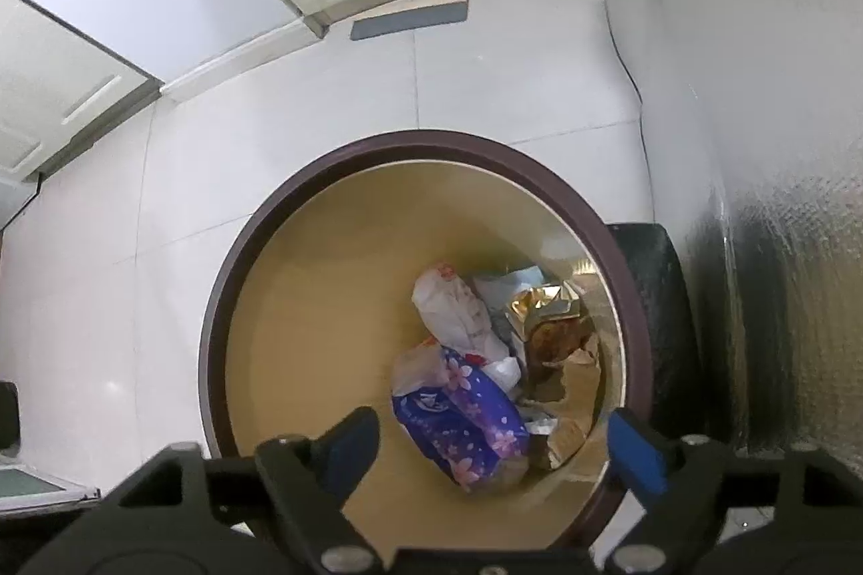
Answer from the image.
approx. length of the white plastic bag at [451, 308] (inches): 5
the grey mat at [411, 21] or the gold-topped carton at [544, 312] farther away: grey mat
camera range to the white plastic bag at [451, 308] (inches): 16
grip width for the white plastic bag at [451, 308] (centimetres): 4
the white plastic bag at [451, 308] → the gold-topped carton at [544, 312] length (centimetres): 8
